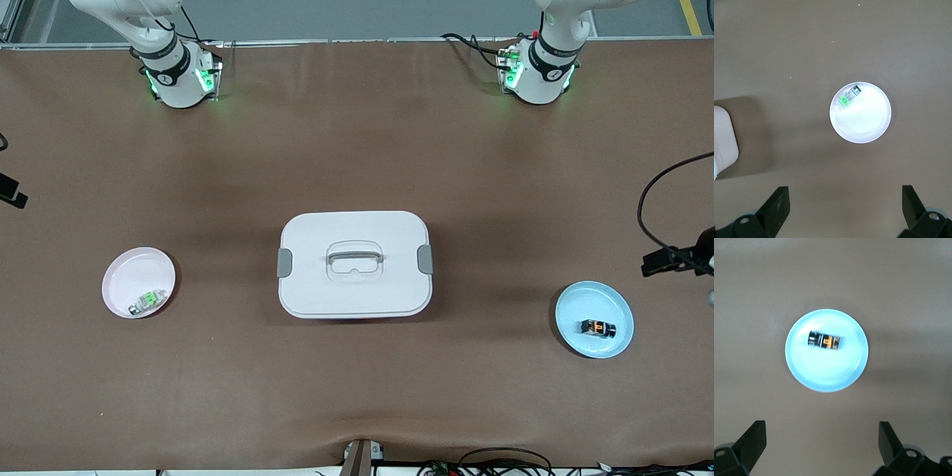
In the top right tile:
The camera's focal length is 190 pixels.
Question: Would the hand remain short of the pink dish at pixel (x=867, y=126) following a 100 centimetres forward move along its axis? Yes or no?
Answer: no

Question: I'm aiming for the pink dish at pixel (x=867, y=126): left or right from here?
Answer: right

